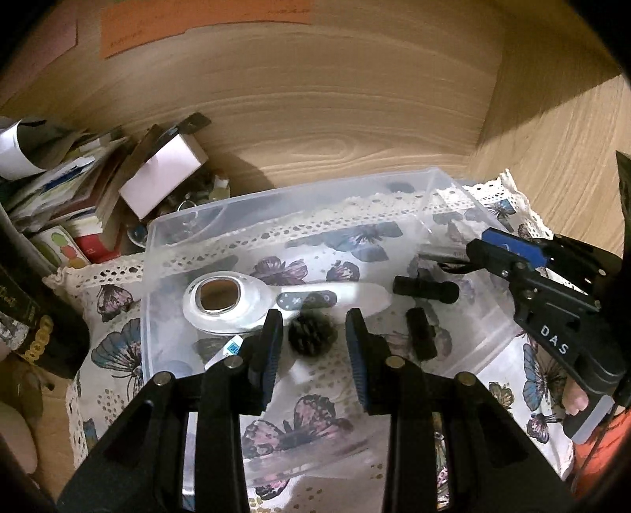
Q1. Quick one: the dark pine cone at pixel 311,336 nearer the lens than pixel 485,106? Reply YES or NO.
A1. YES.

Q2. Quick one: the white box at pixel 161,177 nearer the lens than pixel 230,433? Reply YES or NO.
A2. NO.

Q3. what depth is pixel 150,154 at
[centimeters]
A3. 14.5

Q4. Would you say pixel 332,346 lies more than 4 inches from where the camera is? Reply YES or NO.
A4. YES.

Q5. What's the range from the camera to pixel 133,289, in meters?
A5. 0.161

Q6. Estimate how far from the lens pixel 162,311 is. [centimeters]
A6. 16.5

